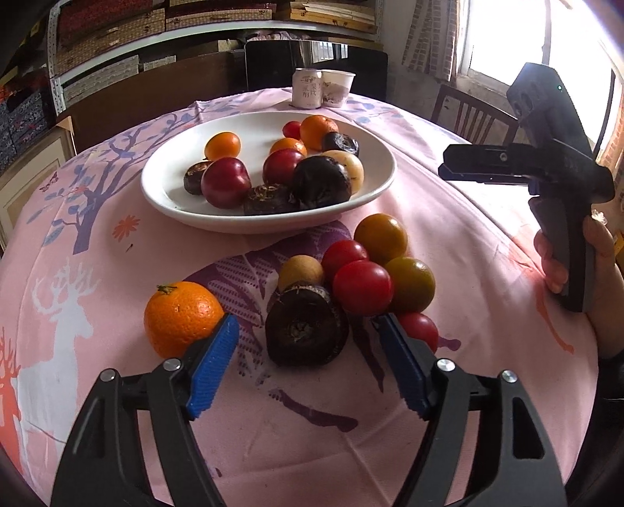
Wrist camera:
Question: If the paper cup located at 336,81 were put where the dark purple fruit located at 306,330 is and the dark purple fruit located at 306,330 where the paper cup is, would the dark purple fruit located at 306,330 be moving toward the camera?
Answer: no

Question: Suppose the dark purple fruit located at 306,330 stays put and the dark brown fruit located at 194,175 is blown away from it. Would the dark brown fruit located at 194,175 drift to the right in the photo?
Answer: no

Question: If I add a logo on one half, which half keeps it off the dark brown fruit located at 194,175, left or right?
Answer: right

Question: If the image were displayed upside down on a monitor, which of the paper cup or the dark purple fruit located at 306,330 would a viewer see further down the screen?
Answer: the paper cup

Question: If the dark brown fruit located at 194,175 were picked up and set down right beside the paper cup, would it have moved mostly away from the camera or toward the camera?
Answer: away from the camera

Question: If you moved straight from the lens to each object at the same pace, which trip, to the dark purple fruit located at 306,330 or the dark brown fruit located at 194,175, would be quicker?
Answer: the dark purple fruit

